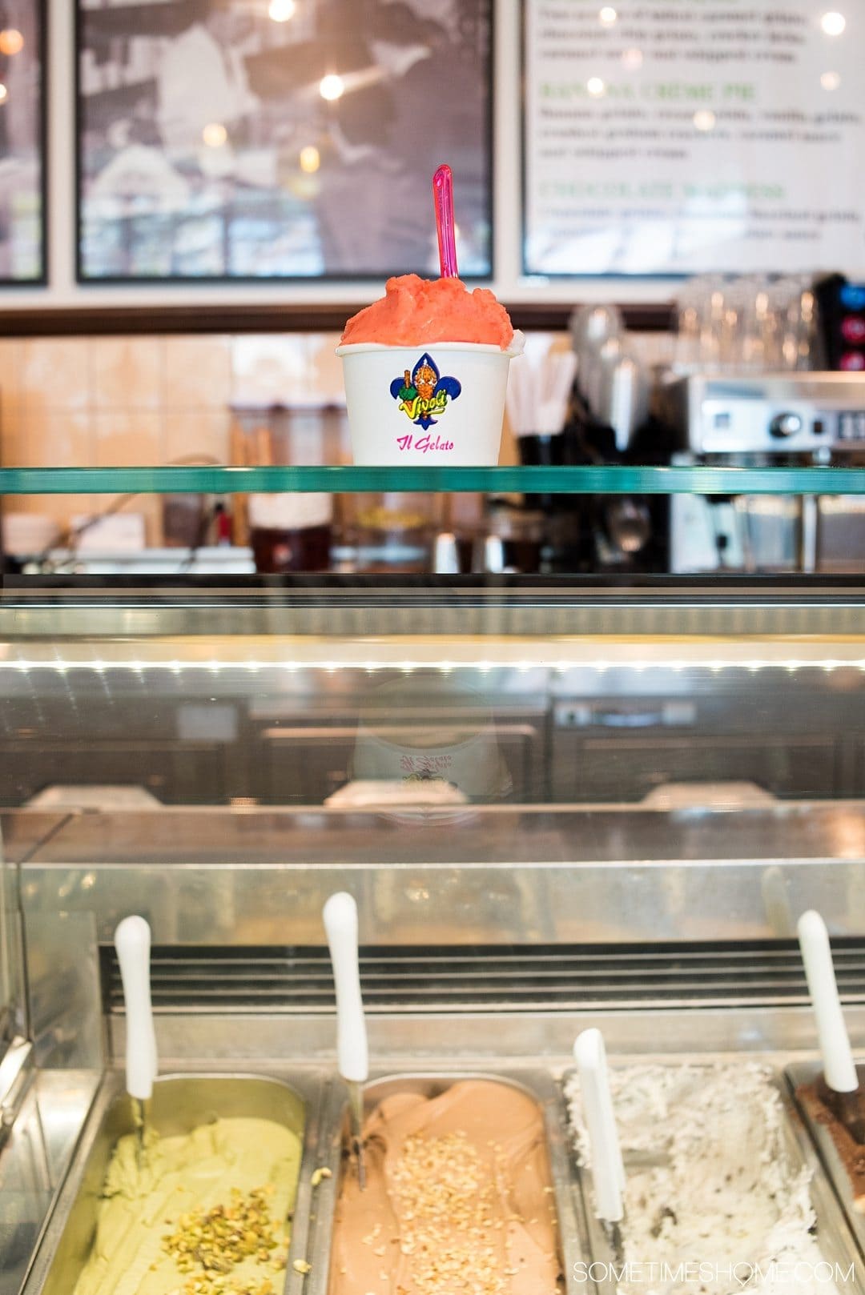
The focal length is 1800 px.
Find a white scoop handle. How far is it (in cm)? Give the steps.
Location: (601, 1125)
Edge pixels: (588, 1030), (613, 1221)
Apparent span = √((613 - 588)² + (1221 - 1030)²) = 193 px
Real span ≈ 10.3 cm
Depth = focal length · real span / apparent span = 1800 · 10.3 / 193 = 96.1 cm
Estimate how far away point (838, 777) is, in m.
1.098
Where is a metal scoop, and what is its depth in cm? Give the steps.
Location: (348, 1013)
Edge pixels: (340, 891), (364, 1189)
Apparent span = √((364 - 340)² + (1189 - 891)²) = 299 px
Real span ≈ 17.5 cm
Depth = focal length · real span / apparent span = 1800 · 17.5 / 299 = 105.4 cm
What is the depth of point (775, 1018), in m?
1.152
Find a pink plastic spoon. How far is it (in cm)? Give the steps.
Location: (445, 222)
Edge pixels: (441, 166), (449, 278)
Apparent span = √((449 - 441)² + (278 - 166)²) = 112 px
Real span ≈ 6.4 cm
Depth = focal length · real span / apparent span = 1800 · 6.4 / 112 = 102.9 cm
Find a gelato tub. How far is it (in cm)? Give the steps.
Location: (428, 374)
Edge pixels: (412, 463), (445, 278)
Apparent span = √((445 - 412)² + (463 - 278)²) = 188 px
Real span ≈ 10.5 cm
Depth = focal length · real span / apparent span = 1800 · 10.5 / 188 = 100.5 cm
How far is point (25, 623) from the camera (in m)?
1.049
